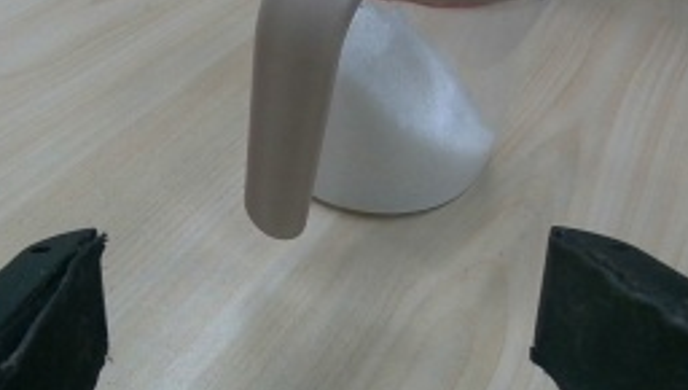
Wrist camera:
**How far into the scene is the spot at pixel (181, 143), counting from the camera (inches)?**
~7.8 inches

**Say which is nearer to the lens: the spot at pixel (286, 192) or the spot at pixel (587, 262).**
The spot at pixel (587, 262)

**Which one is closer to the lens, the spot at pixel (638, 278) or the spot at pixel (219, 125), in this image?**
The spot at pixel (638, 278)

**Depth to the spot at pixel (114, 262), please. Measure in inches.**
~6.4 inches

**What's the depth of the spot at pixel (514, 251) in this frame (inches)?**
~7.4 inches

**The spot at pixel (219, 125) from the spot at pixel (286, 192), distance (inches)?**
~3.2 inches

